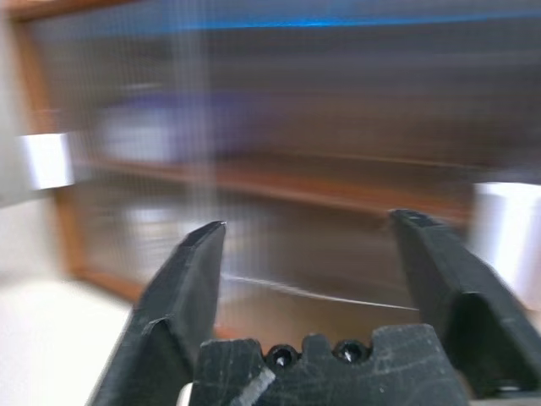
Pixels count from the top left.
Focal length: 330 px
Q: From this vantage point, how far off is the spot at pixel column 293, row 358?
A: 6.2 cm
Q: I want to know how far the spot at pixel column 402, row 326 is from the camera.
A: 6.3 cm
Q: Give the depth of the spot at pixel column 423, row 233 relative to the camera.
A: 8.3 cm
Q: Guess how far the spot at pixel column 496, row 301 is from the lens.
A: 6.3 cm
Q: If I'm looking through this camera, how far away is the spot at pixel column 226, row 348?
A: 6.3 cm
Q: Along the viewing direction, how far away is the spot at pixel column 423, row 249?
A: 8.0 cm
